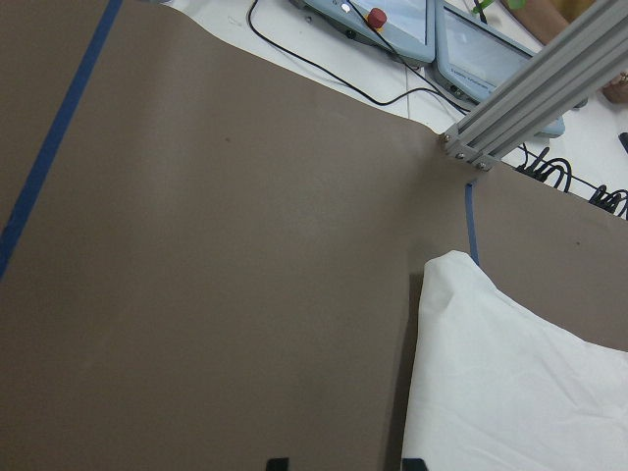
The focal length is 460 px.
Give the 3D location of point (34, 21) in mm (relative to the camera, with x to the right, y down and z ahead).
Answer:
(-222, -172, 359)

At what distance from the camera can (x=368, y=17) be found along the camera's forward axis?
69.6cm

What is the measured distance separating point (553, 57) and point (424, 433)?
1.129 ft

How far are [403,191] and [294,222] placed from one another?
139 mm

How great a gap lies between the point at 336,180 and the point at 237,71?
140 mm

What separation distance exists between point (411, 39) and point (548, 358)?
0.534 m

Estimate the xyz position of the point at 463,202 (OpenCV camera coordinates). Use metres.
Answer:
(0.166, -0.039, 0.507)

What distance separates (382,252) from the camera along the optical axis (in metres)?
0.422

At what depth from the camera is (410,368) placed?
0.381m

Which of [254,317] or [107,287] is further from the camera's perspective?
[254,317]

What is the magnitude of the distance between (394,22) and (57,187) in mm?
621

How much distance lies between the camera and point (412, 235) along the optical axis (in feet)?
1.475

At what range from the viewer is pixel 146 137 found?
36.0cm

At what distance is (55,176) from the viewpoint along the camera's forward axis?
1.032ft

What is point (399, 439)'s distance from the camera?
348 mm

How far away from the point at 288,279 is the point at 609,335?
40.7 centimetres

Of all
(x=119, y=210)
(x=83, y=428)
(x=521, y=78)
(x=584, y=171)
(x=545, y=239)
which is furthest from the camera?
(x=584, y=171)

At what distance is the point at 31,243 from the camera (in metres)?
0.289

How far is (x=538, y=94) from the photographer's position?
0.437 m

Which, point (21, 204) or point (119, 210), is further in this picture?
point (119, 210)

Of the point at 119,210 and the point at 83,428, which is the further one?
the point at 119,210

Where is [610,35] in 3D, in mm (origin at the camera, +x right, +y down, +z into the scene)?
(247, -169, 378)

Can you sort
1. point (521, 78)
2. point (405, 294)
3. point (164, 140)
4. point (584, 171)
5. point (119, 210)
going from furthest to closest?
point (584, 171) > point (521, 78) > point (405, 294) > point (164, 140) > point (119, 210)
